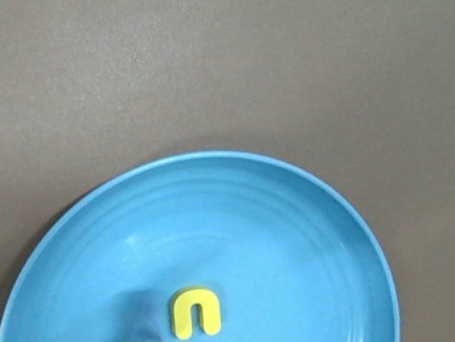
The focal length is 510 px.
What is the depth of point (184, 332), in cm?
25.1
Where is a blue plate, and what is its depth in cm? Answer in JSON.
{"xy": [242, 227], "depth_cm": 25.5}
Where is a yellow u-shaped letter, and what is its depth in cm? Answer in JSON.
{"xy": [189, 297], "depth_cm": 25.0}
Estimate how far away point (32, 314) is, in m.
0.231
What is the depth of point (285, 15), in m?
0.252
